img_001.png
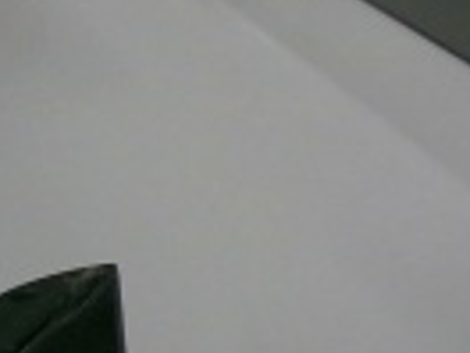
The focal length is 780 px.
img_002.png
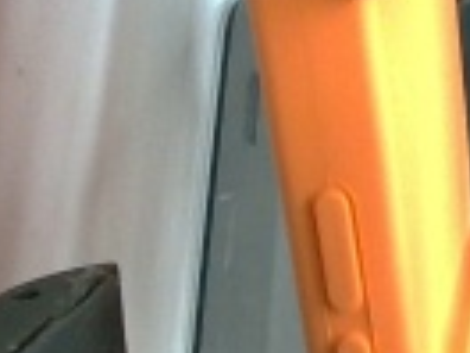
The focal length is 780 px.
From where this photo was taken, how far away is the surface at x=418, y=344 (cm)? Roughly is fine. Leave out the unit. 6
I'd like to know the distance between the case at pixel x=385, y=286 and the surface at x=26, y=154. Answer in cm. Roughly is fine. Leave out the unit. 9
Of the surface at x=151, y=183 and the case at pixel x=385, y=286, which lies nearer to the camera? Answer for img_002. case at pixel x=385, y=286
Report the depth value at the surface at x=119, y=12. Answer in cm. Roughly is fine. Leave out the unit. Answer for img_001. 35
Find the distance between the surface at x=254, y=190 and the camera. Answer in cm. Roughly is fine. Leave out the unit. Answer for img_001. 24
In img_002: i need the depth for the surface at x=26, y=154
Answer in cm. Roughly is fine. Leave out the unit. 14
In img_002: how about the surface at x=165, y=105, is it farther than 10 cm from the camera yes
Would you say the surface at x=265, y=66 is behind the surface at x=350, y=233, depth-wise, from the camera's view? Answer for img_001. yes
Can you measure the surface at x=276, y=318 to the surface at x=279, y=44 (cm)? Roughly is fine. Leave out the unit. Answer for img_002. 12
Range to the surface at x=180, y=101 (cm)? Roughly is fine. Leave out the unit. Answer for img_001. 29
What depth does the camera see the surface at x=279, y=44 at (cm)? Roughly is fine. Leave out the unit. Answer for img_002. 6
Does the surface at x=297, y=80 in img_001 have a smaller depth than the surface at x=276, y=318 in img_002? no
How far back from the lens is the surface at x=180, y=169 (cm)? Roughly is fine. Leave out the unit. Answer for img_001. 25
